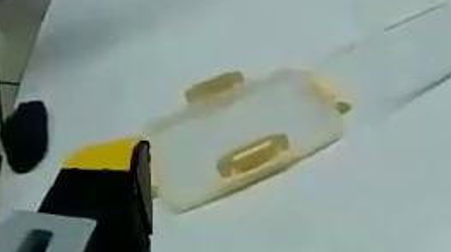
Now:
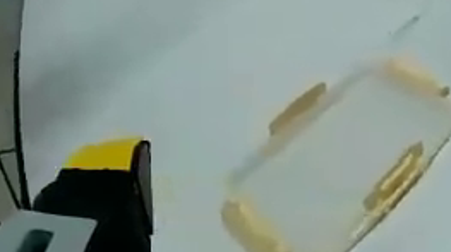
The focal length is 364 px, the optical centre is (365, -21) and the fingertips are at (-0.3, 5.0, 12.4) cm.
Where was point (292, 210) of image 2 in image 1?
[178, 162]
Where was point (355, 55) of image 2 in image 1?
[286, 61]
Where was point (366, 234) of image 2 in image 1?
[220, 197]
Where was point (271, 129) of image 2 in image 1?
[188, 96]
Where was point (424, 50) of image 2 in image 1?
[347, 71]
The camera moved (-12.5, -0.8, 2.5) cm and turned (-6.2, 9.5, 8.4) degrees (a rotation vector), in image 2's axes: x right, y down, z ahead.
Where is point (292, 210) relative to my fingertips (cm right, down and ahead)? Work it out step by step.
In image 1: (178, 162)
Lens distortion: too large to triangulate
Depth by eye ≈ 21.7 cm
Right of the camera ≈ -5.2 cm
Down from the camera ≈ 16.4 cm
From the fingertips = (right, down, depth) − fingertips = (-5.2, 16.4, 21.7) − (-0.3, 5.0, 12.4) = (-4.9, 11.4, 9.3) cm
Would closing now pinch that exact spot? no
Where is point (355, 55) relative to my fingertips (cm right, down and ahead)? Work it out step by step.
In image 1: (286, 61)
Lens distortion: small
With the camera's turn undone = (286, 61) rotated by (6.2, -9.5, -8.4) degrees = (233, 39)
Disparity in x = 233 − 355 = -122 px
Pixels from centre = 233 − 365 = -132 px
Depth = (focal length × move right − pixels from centre × move ahead) / disparity = (364 × (-12.5) − (-132) × 2.5) / (-122) = (-4550 − (-330)) / (-122) = -4220 / (-122) = 34.6 cm
Right of the camera = (x − centre x) × depth / focal length = (355 − 365) × 34.6 / 364 = -1.0 cm
Down from the camera = (y − centre y) × depth / focal length = (55 − (-21)) × 34.6 / 364 = 7.2 cm
From the fingertips = (right, down, depth) − fingertips = (-1.0, 7.2, 34.6) − (-0.3, 5.0, 12.4) = (-0.7, 2.2, 22.2) cm
Would closing now pinch that exact spot? no
